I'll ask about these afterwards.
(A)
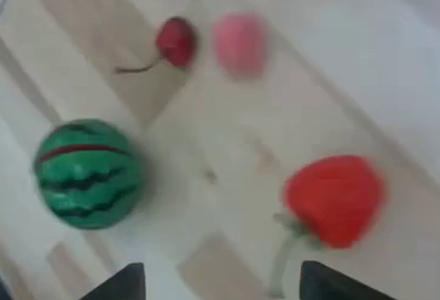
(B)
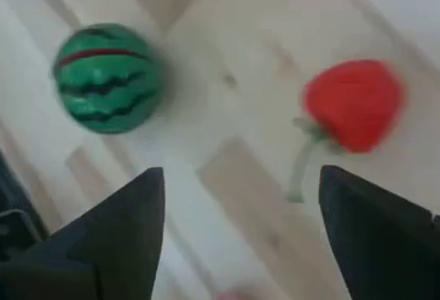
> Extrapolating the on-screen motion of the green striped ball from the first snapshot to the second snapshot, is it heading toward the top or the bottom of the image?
The top.
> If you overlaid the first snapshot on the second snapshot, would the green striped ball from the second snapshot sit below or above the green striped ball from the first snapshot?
Above.
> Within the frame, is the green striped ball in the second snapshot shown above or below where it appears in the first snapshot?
Above.
